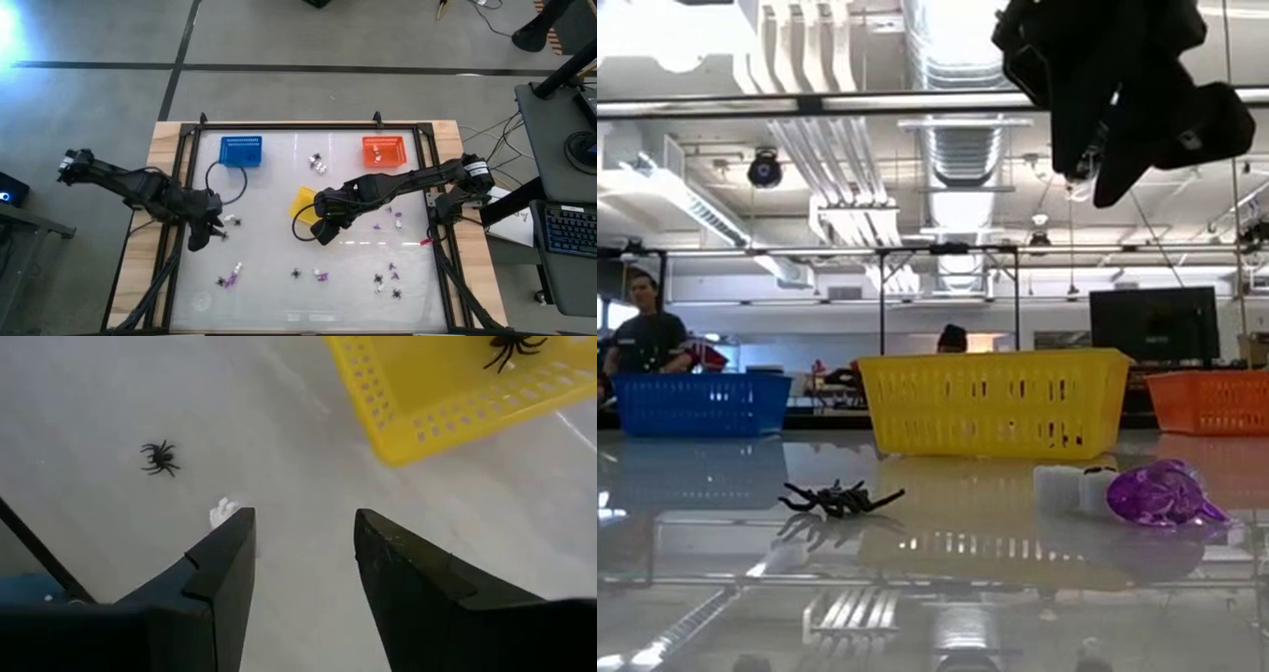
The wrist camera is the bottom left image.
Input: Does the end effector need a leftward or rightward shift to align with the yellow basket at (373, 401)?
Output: Aligning the TCP with the yellow basket at (373, 401) requires a shift to the right.
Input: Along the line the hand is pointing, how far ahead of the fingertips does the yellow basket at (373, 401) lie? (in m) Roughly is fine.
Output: Moving straight along its axis, the tool tip reaches the level of the yellow basket at (373, 401) after 0.09 m.
